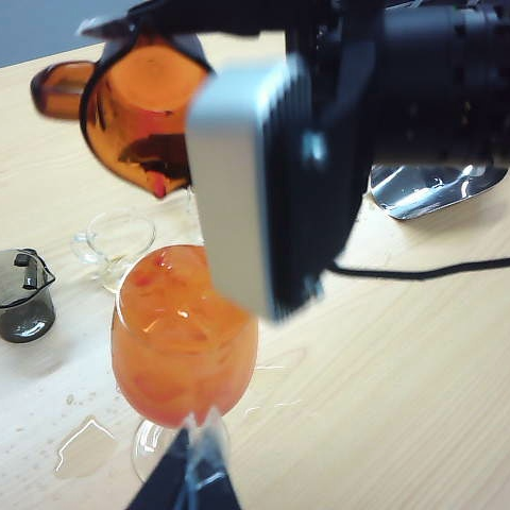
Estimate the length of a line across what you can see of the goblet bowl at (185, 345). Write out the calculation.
Real size ≈ 8.7 cm
Edge pixels: (127, 274), (229, 410)
Size in pixels = √((229 - 127)² + (410 - 274)²) = 170 px
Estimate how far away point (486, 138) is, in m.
0.17
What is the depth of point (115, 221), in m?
0.52
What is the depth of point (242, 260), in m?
0.12
